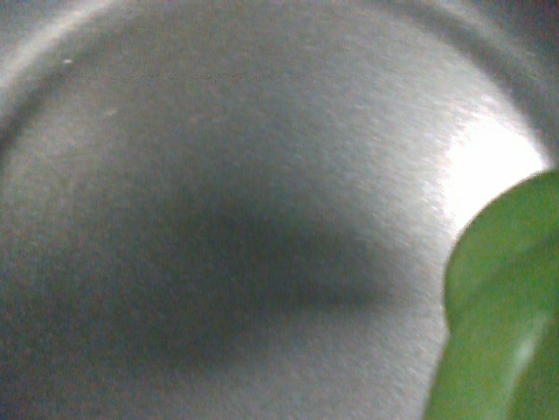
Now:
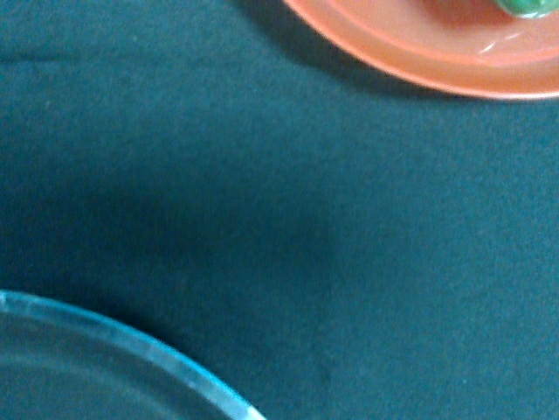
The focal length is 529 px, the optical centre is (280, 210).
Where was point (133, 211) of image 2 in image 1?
out of view
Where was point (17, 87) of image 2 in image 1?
out of view
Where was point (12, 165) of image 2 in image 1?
out of view
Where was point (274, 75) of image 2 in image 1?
out of view
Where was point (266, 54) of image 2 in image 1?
out of view
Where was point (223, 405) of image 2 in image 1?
out of view
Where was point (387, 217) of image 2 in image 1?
out of view
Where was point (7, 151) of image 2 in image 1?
out of view
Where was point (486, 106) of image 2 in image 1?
out of view
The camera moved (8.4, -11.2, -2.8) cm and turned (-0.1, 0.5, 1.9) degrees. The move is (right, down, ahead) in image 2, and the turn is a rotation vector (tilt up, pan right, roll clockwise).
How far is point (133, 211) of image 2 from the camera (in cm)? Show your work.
In image 1: out of view, so can't triangulate
Depth by eye ≈ 17.5 cm
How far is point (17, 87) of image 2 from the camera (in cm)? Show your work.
In image 1: out of view, so can't triangulate
Depth by eye ≈ 17.5 cm
